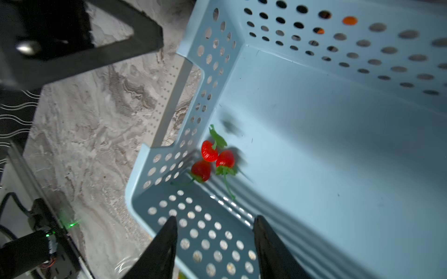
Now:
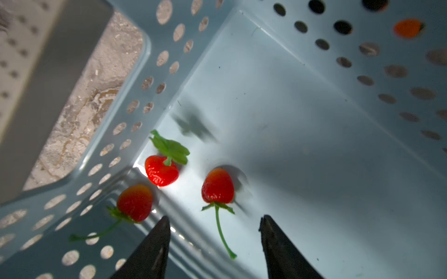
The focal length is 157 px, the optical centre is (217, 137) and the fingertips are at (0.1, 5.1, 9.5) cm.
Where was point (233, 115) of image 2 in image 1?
[252, 106]
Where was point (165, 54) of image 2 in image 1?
[210, 77]
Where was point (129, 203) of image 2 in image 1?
[198, 168]
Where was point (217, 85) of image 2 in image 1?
[240, 90]
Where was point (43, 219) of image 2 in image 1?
[163, 167]
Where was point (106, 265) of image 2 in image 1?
[189, 205]
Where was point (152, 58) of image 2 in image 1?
[205, 80]
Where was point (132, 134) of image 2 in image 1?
[197, 125]
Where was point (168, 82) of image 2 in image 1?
[213, 92]
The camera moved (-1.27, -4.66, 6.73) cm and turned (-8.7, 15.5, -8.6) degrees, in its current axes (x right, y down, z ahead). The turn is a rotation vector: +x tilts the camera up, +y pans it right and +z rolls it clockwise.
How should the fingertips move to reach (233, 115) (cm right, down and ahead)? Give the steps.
Same point in image 1: (252, 106)
Lens distortion: small
With the camera's turn undone = (252, 106) rotated by (8.7, -15.5, 8.6) degrees = (216, 84)
Parallax in y = 84 - 115 = -31 px
Pixels from centre = 84 - 137 = -53 px
Depth = (focal length × move down - pixels from centre × move ahead) / parallax = (157 × (-4.66) - (-53) × 6.73) / (-31) = (-731.62 - (-356.69)) / (-31) = -374.93 / (-31) = 12.1 cm
Right of the camera = (x - centre x) × depth / focal length = (233 - 217) × 12.1 / 157 = 1.2 cm
Down from the camera = (y - centre y) × depth / focal length = (115 - 137) × 12.1 / 157 = -1.7 cm
Offset = (right, down, depth) - fingertips = (1.2, -1.7, 12.1) - (0.1, 5.1, 9.5) = (1.1, -6.8, 2.6) cm
Between the fingers? no
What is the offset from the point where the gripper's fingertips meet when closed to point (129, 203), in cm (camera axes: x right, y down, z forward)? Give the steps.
Same point in image 1: (198, 168)
Lens distortion: small
With the camera's turn undone = (198, 168) rotated by (8.7, -15.5, 8.6) degrees = (150, 138)
Parallax in y = 138 - 203 = -65 px
Pixels from centre = 138 - 137 = 1 px
Depth = (focal length × move down - pixels from centre × move ahead) / parallax = (157 × (-4.66) - 1 × 6.73) / (-65) = (-731.62 - 6.73) / (-65) = -738.35 / (-65) = 11.4 cm
Right of the camera ≈ -6.5 cm
Down from the camera ≈ 4.5 cm
Offset = (right, down, depth) - fingertips = (-6.5, 4.5, 11.4) - (0.1, 5.1, 9.5) = (-6.6, -0.6, 1.9) cm
Between the fingers? no
